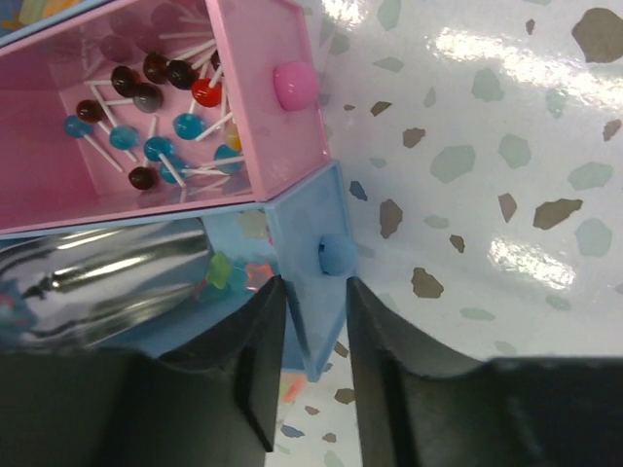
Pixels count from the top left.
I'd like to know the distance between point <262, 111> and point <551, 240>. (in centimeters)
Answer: My estimate is 13.9 cm.
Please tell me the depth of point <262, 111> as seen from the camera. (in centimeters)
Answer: I'd say 12.3 cm.
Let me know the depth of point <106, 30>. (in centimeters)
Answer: 14.5 cm.
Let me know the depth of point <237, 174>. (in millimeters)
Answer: It's about 193 mm away.
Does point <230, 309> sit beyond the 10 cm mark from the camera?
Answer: Yes.
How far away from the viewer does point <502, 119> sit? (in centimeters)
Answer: Somewhere near 16.1 cm.
